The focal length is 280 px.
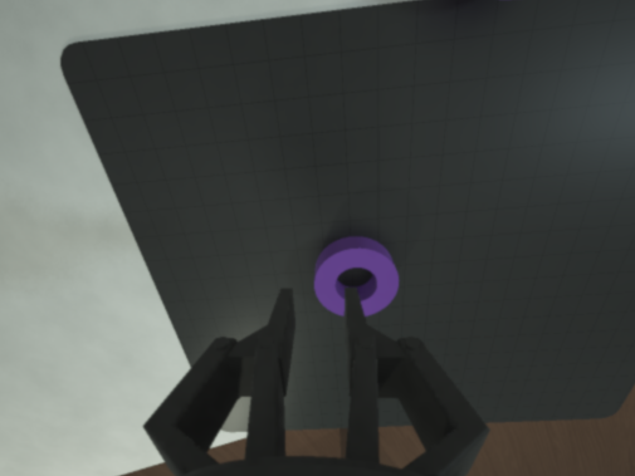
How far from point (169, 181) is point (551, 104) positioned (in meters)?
0.25

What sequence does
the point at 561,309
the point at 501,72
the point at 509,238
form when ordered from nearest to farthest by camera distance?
the point at 501,72
the point at 509,238
the point at 561,309

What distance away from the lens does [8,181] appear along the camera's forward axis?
202mm

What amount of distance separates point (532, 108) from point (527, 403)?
30.3 centimetres

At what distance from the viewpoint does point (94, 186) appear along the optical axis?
203 millimetres

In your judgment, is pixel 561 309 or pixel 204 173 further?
pixel 561 309

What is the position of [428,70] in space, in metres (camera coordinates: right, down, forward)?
(0.065, -0.099, 0.164)

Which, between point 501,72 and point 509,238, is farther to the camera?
point 509,238

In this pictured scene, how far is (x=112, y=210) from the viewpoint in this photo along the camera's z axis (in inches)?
8.29

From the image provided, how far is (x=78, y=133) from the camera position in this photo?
0.19m

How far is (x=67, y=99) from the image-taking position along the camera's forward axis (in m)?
0.18

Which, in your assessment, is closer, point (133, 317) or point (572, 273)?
point (572, 273)

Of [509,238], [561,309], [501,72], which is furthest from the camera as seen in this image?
[561,309]

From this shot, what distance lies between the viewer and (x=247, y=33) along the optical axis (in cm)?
15.8

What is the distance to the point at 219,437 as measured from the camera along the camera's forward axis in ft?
1.13

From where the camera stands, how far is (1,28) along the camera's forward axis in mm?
161

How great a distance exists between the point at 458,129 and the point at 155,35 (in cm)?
19.0

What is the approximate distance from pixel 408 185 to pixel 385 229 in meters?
0.04

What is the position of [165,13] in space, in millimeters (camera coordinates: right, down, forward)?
(-85, -126, 156)

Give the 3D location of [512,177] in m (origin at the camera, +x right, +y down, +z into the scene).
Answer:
(0.134, -0.042, 0.191)

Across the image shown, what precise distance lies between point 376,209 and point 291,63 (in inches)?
4.26

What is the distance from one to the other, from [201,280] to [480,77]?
246mm

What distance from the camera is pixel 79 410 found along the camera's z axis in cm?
32.4
